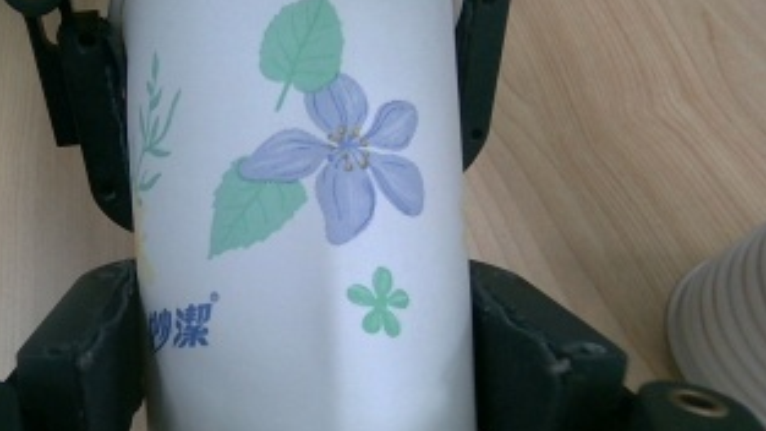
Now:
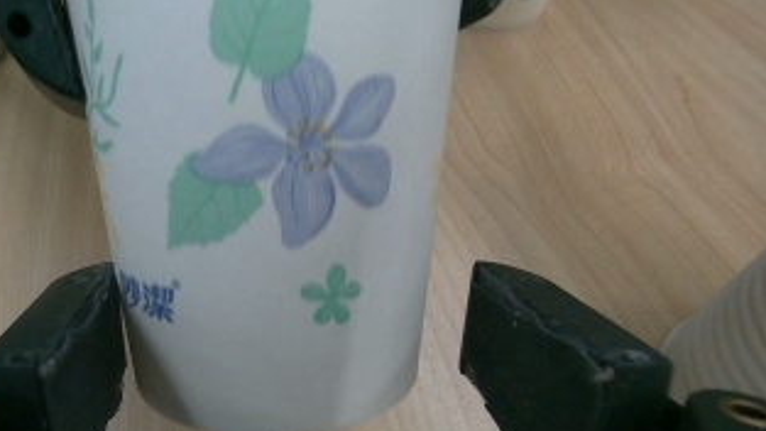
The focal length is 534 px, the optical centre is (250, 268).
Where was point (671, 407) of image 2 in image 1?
on the gripper
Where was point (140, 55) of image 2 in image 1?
moved
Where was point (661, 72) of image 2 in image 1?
[688, 4]
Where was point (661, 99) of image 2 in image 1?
[686, 34]
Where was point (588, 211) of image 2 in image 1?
[607, 152]
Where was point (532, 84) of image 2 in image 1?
[554, 13]
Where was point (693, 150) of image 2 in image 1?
[715, 90]
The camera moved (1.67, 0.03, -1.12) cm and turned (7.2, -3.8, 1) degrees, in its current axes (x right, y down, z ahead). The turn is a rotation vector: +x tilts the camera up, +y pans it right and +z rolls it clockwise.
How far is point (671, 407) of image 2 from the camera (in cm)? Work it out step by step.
Match in image 1: it moves with the camera, so can't triangulate
Estimated depth ≈ 6.5 cm
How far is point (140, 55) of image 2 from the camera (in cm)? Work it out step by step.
Match in image 1: it moved, so can't triangulate
Estimated depth ≈ 7.0 cm
